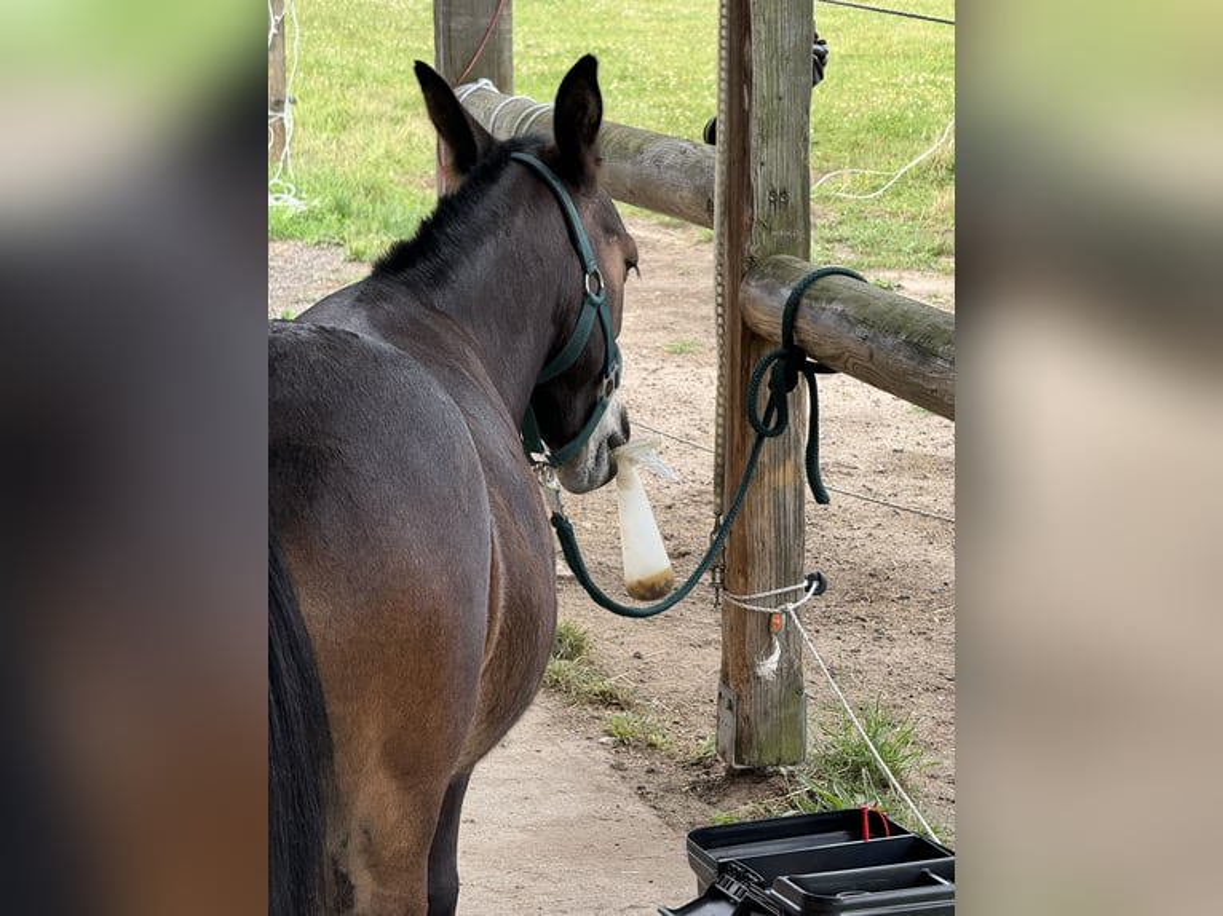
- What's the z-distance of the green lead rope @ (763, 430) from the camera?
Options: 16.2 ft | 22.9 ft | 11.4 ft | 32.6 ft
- 11.4 ft
